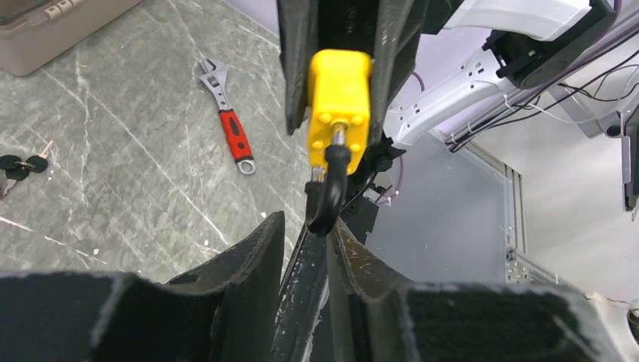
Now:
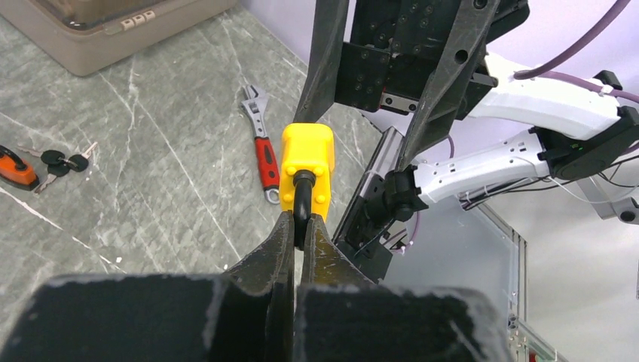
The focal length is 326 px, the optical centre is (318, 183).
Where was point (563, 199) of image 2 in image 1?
[554, 126]
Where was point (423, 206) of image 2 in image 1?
[399, 152]
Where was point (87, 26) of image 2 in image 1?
[8, 20]
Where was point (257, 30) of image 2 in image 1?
[206, 0]
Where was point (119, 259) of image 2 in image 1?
[96, 250]
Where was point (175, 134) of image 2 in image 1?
[135, 121]
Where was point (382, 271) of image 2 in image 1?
[369, 225]
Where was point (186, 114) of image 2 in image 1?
[143, 98]
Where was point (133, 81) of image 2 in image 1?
[81, 73]
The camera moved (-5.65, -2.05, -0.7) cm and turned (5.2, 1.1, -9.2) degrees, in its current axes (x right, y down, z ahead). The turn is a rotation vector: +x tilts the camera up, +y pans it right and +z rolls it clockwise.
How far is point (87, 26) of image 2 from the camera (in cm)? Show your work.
Same point in image 1: (8, 20)
Lens distortion: small
Corrected for the turn = (8, 20) rotated by (-5.2, -1.1, 9.2) degrees = (38, 7)
Parallax in x = 38 - 87 = -49 px
Pixels from centre = 38 - 318 = -280 px
Depth = (focal length · move right - pixels from centre · move ahead) / parallax = (326 · (-5.65) - (-280) · (-0.7)) / (-49) = (-1841.9 - 196) / (-49) = -2037.9 / (-49) = 41.6 cm
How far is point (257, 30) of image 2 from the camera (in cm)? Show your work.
Same point in image 1: (206, 0)
Lens distortion: small
Corrected for the turn = (206, 0) rotated by (-5.2, -1.1, 9.2) degrees = (232, 21)
Parallax in x = 232 - 257 = -25 px
Pixels from centre = 232 - 318 = -86 px
Depth = (focal length · move right - pixels from centre · move ahead) / parallax = (326 · (-5.65) - (-86) · (-0.7)) / (-25) = (-1841.9 - 60.2) / (-25) = -1902.1 / (-25) = 76.1 cm
